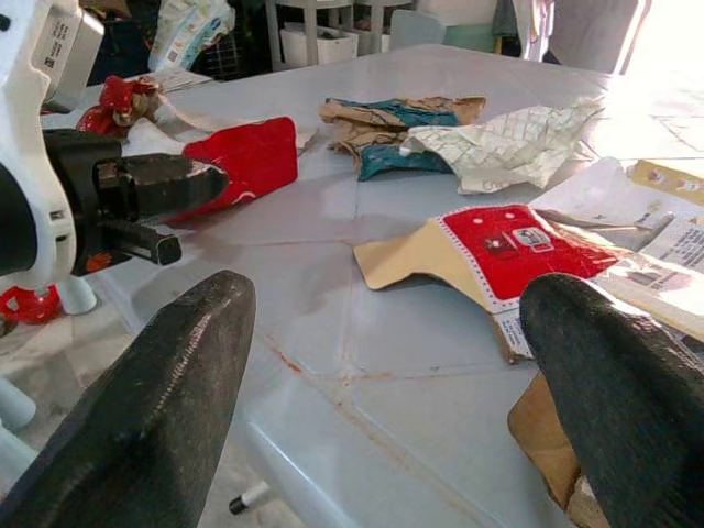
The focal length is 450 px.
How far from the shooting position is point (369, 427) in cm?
17.2

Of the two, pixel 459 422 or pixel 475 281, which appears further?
pixel 475 281

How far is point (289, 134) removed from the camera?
325 mm

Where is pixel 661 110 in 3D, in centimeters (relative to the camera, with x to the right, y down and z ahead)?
(38.0, -18.1, 54.3)

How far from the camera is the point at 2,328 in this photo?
1.153m

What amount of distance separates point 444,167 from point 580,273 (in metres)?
0.160

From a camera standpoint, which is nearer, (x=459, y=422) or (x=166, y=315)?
(x=166, y=315)

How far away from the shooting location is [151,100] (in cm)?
41.2

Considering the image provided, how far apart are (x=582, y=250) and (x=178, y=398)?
23.2cm

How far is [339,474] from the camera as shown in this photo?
156mm

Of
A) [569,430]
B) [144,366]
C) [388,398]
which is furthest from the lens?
[388,398]

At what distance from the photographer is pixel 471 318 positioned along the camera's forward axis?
0.732 ft

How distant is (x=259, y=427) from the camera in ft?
0.558

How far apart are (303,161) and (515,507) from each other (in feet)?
0.988

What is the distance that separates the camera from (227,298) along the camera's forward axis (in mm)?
85

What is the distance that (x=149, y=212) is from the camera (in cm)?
21.1

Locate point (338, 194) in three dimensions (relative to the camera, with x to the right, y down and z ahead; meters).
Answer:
(-0.010, -0.048, 0.332)

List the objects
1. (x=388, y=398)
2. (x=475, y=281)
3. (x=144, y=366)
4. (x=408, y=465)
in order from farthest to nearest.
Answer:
(x=475, y=281)
(x=388, y=398)
(x=408, y=465)
(x=144, y=366)

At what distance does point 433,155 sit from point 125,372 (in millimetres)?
319

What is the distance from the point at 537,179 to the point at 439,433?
0.723 ft

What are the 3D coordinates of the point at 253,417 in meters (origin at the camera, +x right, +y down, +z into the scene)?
(-0.038, 0.062, 0.174)

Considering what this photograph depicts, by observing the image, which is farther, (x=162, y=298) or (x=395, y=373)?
(x=162, y=298)

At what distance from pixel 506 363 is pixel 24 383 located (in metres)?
1.187
